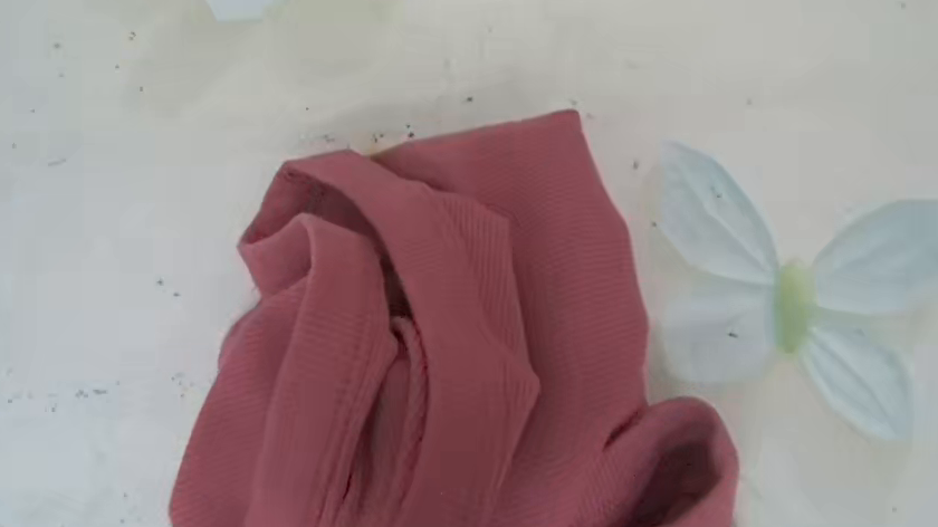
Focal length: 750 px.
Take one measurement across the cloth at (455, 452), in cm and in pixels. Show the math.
Physical size ≈ 15.1 cm
Edge pixels: (185, 452), (735, 452)
Apparent size = 735 - 185 = 550 px
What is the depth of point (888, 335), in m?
0.261
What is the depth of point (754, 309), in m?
0.266
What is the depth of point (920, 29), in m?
0.307
